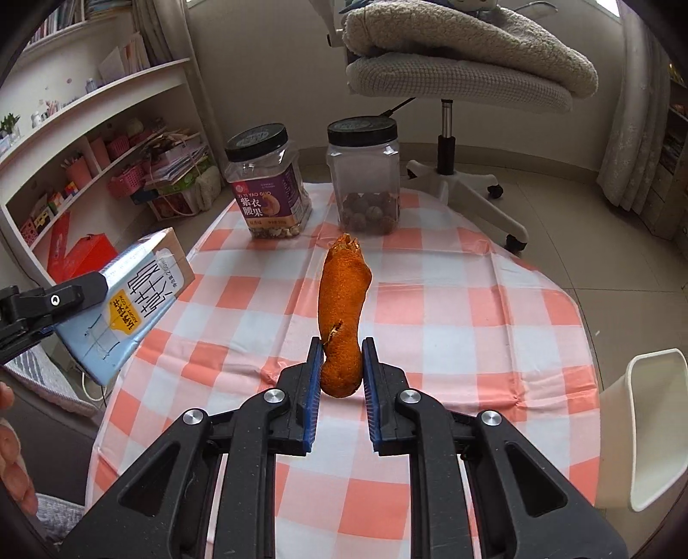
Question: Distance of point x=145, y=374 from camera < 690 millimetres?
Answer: Yes

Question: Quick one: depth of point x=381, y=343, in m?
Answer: 0.277

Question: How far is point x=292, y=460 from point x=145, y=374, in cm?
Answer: 24.5

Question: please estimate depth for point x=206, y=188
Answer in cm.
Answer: 106.9

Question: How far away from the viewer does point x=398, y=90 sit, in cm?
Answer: 33.1

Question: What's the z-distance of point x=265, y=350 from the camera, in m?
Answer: 0.288

